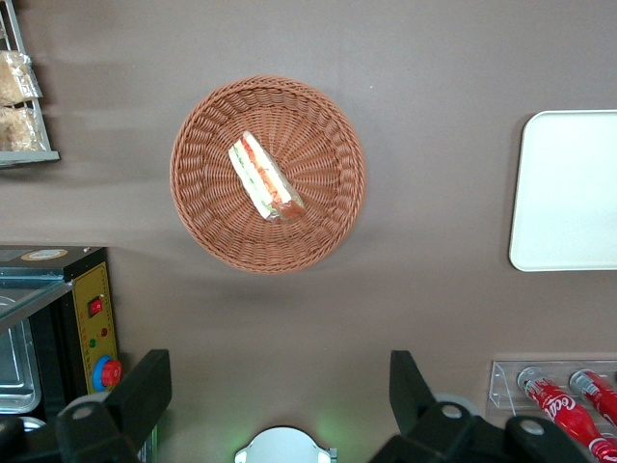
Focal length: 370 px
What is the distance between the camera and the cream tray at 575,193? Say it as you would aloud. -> sixty-two centimetres
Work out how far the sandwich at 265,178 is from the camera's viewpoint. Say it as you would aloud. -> fifty-one centimetres
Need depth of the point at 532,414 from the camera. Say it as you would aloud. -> seventy-two centimetres
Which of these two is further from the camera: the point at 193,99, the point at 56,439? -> the point at 193,99
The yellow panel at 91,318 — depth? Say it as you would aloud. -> fifty-nine centimetres
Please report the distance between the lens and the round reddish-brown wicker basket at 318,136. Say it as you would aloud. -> fifty-eight centimetres
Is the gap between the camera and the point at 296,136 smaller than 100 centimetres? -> yes
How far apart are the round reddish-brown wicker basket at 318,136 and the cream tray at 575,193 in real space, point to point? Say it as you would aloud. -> forty-four centimetres
